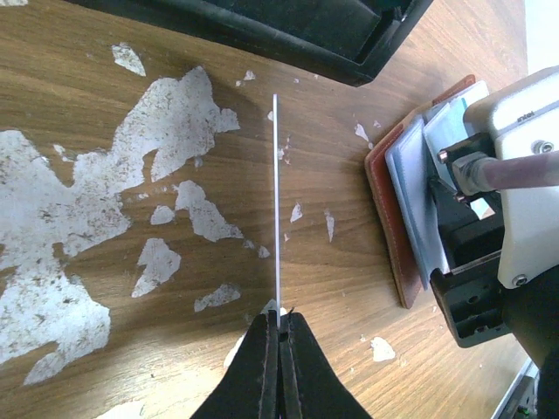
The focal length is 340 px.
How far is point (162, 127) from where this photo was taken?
10.8cm

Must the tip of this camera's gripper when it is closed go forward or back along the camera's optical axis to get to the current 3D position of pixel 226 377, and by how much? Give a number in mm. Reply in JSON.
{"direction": "back", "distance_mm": 33}

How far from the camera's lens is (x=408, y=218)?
7.66 inches

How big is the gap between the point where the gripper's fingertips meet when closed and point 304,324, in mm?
14

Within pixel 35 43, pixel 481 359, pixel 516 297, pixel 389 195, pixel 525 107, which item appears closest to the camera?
pixel 35 43

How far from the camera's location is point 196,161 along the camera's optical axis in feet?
0.381

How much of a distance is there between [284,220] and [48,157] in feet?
0.282

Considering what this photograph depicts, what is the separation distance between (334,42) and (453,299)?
128mm

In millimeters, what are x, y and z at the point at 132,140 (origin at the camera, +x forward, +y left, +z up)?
(101, 43, 21)

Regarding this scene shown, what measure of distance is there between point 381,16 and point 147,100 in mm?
84

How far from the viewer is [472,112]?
0.456 feet

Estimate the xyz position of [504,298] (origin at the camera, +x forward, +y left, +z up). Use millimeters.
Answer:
(160, -107, -40)

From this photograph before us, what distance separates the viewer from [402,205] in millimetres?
192

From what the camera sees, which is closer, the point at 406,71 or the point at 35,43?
the point at 35,43

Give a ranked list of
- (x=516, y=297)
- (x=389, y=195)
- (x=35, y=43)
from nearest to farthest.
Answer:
1. (x=35, y=43)
2. (x=516, y=297)
3. (x=389, y=195)

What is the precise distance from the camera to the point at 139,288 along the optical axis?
0.332 ft

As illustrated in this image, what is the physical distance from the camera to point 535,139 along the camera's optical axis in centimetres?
12.0

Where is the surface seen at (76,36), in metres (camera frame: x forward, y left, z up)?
(0.091, 0.054, 0.048)

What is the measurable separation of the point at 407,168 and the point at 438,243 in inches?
2.52

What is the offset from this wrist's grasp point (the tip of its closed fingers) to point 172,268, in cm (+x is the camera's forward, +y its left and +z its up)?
(1.4, 3.4, 1.7)

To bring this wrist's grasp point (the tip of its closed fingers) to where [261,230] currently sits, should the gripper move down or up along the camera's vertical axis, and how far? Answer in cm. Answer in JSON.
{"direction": "up", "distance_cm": 2.8}

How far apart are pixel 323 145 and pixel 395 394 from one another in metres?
0.157

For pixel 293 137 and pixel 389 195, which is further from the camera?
pixel 389 195

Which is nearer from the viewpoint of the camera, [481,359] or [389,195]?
[389,195]

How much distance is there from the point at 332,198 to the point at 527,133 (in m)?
0.082

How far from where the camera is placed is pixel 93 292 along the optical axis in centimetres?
9.2

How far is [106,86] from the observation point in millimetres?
97
